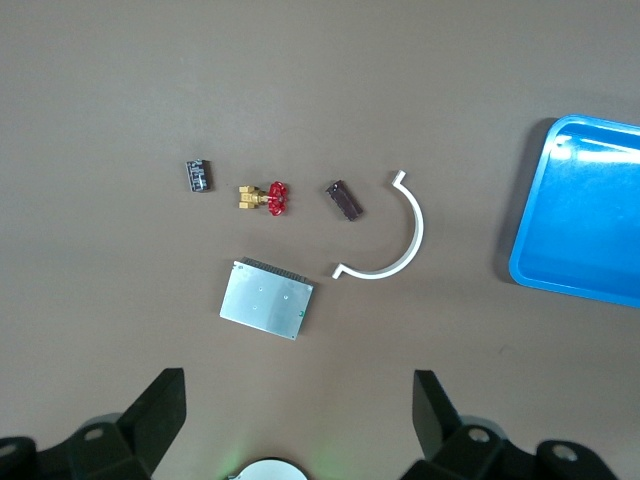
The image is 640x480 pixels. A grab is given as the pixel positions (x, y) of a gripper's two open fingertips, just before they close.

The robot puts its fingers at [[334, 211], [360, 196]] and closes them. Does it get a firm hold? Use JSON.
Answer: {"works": true}

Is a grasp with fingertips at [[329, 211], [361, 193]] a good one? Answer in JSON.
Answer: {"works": true}

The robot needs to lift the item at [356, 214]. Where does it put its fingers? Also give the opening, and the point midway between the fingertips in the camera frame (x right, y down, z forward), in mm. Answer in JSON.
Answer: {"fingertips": [[333, 209], [357, 191]], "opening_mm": 47, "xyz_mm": [35, -69, 613]}

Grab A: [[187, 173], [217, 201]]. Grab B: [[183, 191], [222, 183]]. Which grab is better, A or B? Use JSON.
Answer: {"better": "B", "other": "slips"}

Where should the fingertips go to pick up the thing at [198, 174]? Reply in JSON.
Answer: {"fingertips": [[186, 177], [214, 173]]}

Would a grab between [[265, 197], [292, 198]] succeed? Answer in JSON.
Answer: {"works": true}

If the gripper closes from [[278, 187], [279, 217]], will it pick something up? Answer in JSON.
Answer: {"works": false, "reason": "finger_hits_object"}

